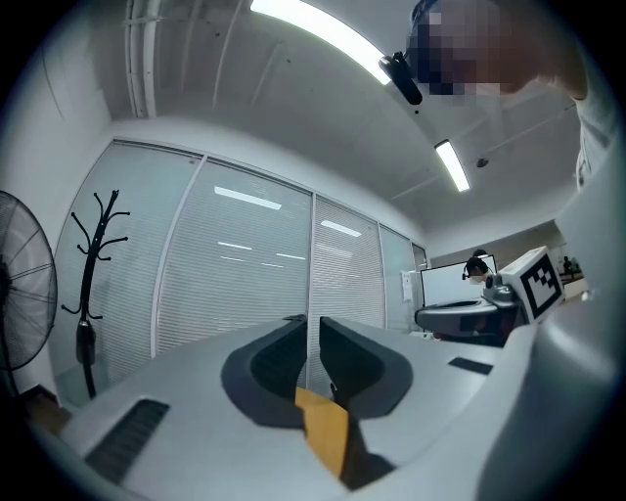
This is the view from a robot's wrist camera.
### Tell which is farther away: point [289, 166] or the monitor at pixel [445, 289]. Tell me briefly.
The monitor at pixel [445, 289], by depth.

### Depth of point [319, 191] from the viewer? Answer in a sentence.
The camera is 1.54 m from point [319, 191].

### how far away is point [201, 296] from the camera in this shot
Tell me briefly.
Around 0.77 m.

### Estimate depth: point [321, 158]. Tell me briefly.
Roughly 1.74 m from the viewpoint.

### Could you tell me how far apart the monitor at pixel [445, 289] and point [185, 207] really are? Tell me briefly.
Just about 3.21 m.

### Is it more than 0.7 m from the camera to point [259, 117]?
yes

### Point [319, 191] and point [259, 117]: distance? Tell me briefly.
approx 1.21 m

